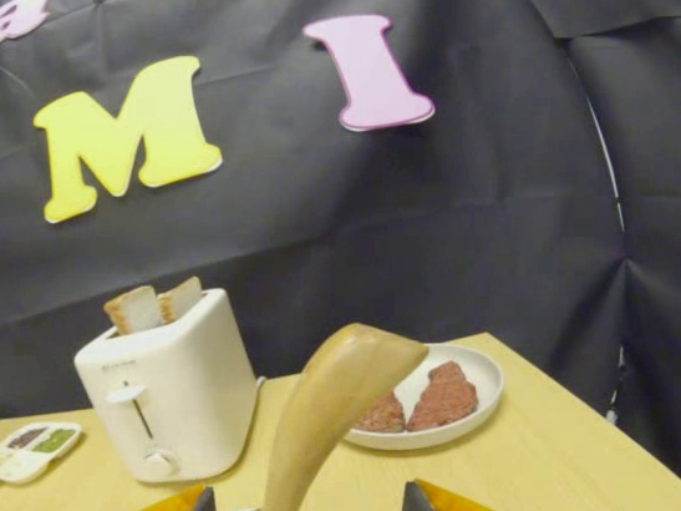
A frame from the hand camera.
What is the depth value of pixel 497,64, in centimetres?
66.7 cm
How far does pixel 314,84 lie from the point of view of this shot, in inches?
25.5 in
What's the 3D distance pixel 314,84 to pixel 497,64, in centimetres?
36.3 cm
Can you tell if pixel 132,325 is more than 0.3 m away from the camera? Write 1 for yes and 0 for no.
1
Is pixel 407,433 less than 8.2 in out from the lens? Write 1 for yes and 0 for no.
0
